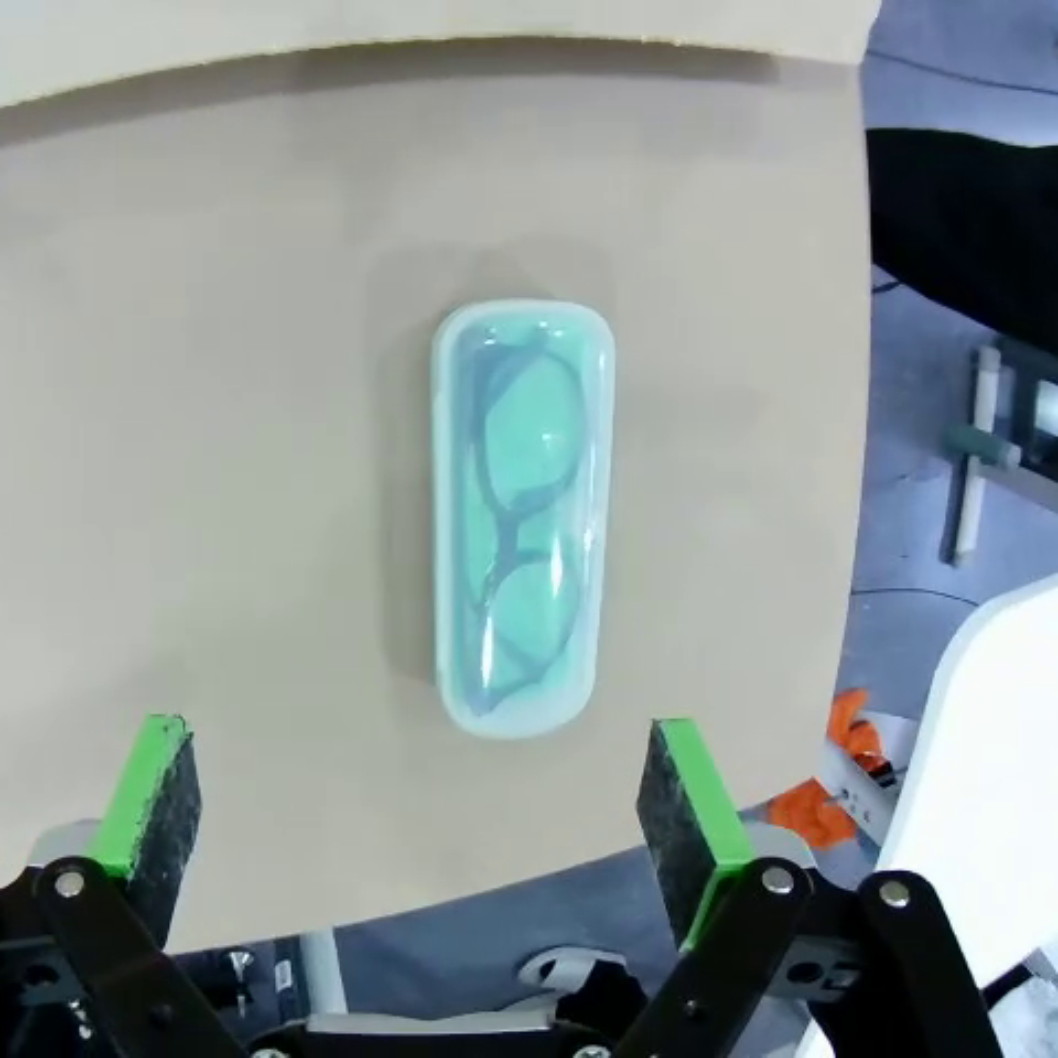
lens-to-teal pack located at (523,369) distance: 26.1 cm
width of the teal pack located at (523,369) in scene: 6.5 cm
